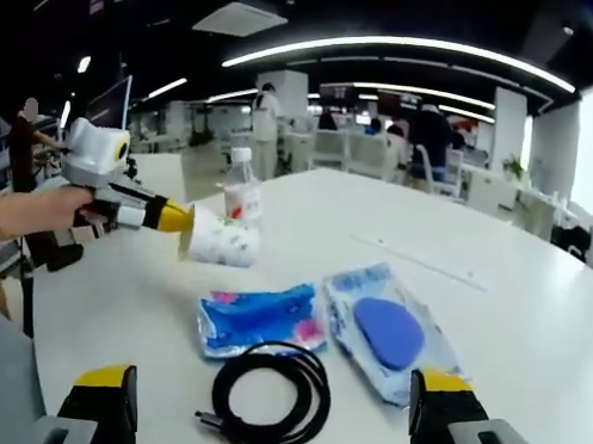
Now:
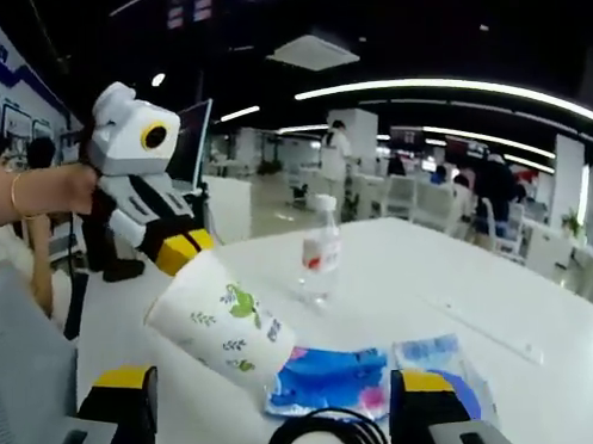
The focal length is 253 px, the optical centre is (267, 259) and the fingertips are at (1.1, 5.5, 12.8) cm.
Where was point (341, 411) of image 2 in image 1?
[277, 344]
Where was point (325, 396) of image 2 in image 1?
[259, 333]
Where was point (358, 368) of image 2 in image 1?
[288, 302]
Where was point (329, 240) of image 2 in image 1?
[248, 188]
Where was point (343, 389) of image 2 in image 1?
[276, 324]
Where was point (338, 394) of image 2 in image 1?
[272, 329]
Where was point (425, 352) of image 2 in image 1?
[357, 283]
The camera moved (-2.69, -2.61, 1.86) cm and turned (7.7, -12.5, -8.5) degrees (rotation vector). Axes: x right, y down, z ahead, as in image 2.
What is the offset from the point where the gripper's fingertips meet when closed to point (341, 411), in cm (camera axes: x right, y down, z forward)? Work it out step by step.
In image 1: (277, 344)
Lens distortion: too large to triangulate
Depth by eye ≈ 19.7 cm
Right of the camera ≈ 6.9 cm
Down from the camera ≈ 14.1 cm
Offset = (right, down, depth) − fingertips = (6.9, 14.1, 19.7) − (1.1, 5.5, 12.8) = (5.8, 8.6, 6.9) cm
If I closed now, would that point be between the fingertips? no
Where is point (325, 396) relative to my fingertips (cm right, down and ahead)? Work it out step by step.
In image 1: (259, 333)
Lens distortion: too large to triangulate
Depth by eye ≈ 22.9 cm
Right of the camera ≈ 5.9 cm
Down from the camera ≈ 14.2 cm
Offset = (right, down, depth) − fingertips = (5.9, 14.2, 22.9) − (1.1, 5.5, 12.8) = (4.8, 8.7, 10.1) cm
If I closed now, would that point be between the fingertips? no
